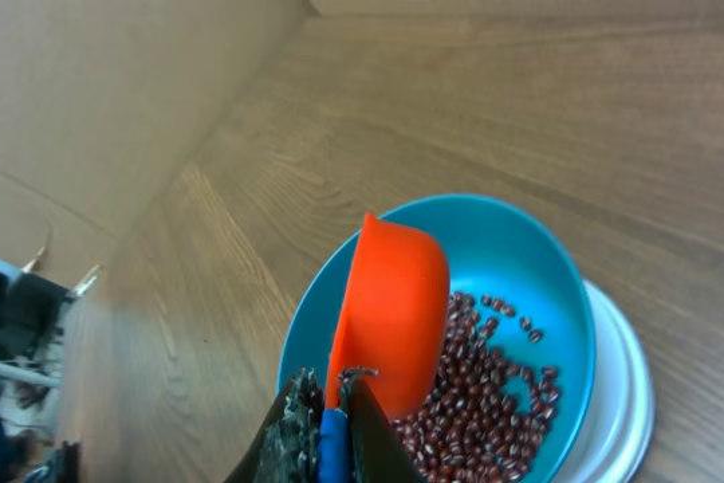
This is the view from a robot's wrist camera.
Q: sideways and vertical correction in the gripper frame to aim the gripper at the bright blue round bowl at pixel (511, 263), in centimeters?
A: right by 9.6, down by 4.2
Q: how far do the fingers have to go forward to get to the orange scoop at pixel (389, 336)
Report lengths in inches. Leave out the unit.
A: 0.8
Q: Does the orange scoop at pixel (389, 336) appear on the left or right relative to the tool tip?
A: right
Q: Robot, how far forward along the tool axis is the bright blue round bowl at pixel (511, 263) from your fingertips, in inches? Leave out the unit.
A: 5.7
